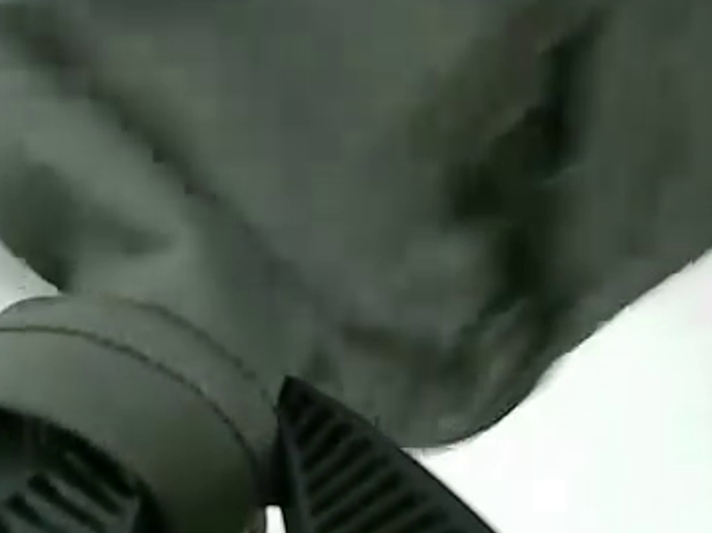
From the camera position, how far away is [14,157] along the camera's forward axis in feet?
0.672

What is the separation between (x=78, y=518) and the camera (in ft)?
0.309

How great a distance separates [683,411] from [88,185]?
158 mm

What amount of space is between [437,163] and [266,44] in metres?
0.048

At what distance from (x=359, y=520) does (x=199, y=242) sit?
0.126m

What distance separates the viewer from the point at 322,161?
0.692 ft

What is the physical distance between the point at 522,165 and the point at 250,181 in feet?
0.210

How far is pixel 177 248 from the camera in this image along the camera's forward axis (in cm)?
20.9

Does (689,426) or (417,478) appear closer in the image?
(417,478)

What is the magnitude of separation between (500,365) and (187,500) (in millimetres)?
134

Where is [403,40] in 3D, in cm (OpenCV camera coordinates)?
(1.1, -5.1, 20.3)

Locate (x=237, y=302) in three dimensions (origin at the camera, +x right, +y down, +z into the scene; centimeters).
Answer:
(-2.9, 0.9, 21.4)

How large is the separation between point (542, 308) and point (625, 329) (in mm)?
22

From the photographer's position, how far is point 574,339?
228 mm

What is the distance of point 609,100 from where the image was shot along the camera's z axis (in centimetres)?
21.0

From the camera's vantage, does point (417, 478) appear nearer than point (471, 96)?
Yes

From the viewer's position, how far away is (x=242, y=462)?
4.44 inches

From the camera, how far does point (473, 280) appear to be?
220 mm

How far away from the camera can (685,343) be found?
0.753 feet

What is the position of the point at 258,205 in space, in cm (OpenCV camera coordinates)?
(-2.3, -1.5, 21.3)

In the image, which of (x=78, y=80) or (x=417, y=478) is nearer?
(x=417, y=478)
